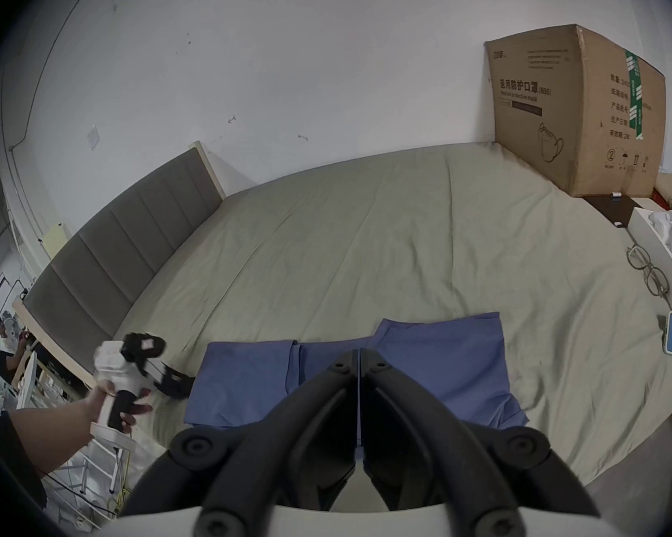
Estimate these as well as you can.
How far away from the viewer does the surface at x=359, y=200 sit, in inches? around 25.9 in
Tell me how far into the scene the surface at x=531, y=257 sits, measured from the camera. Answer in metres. around 0.324 m
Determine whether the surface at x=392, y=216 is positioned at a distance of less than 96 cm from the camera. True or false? true
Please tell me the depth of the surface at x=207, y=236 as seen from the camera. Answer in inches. around 33.4 in
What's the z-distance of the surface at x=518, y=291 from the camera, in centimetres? around 29.1 cm
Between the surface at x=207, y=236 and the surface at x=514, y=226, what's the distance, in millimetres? around 1012 mm
